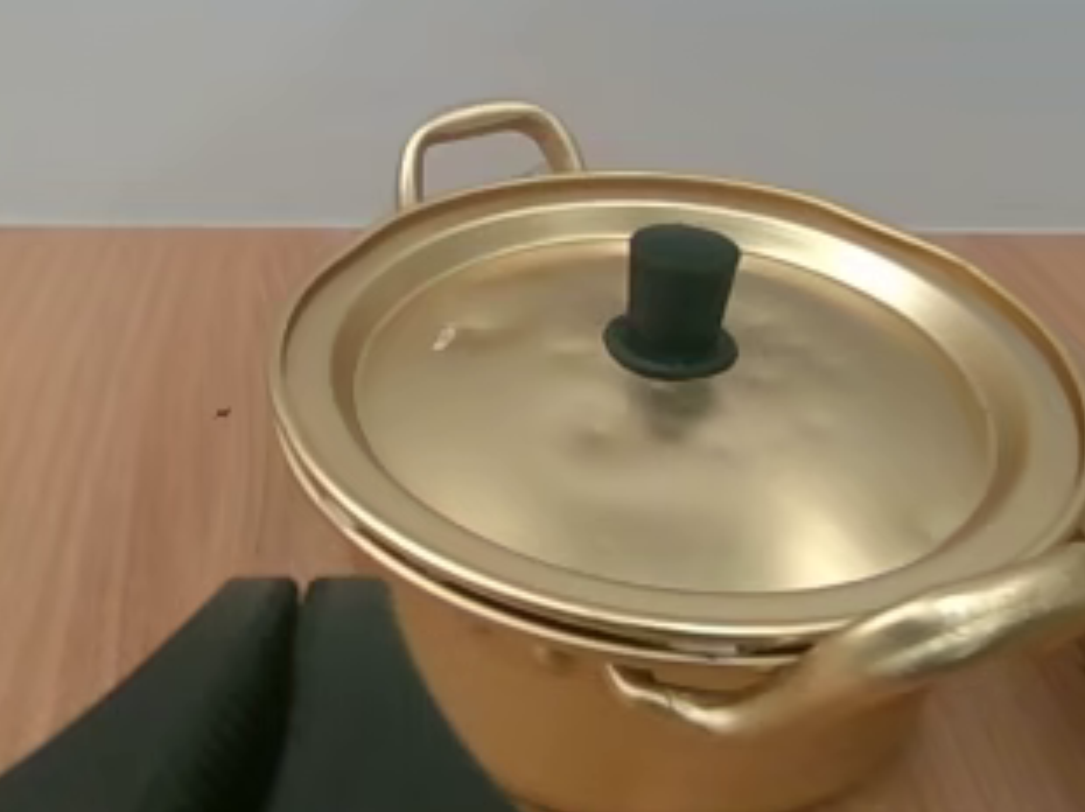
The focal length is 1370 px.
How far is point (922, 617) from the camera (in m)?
0.204
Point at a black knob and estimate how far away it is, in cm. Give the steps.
Location: (673, 306)
Edges: (669, 380), (674, 226)
Span in pixels = √((674 - 669)² + (380 - 226)²) = 154 px
Actual span ≈ 3.2 cm
Distance = focal length · actual span / span in pixels = 1370 · 3.2 / 154 = 28.5 cm
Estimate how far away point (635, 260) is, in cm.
27.9
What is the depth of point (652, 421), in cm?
26.7
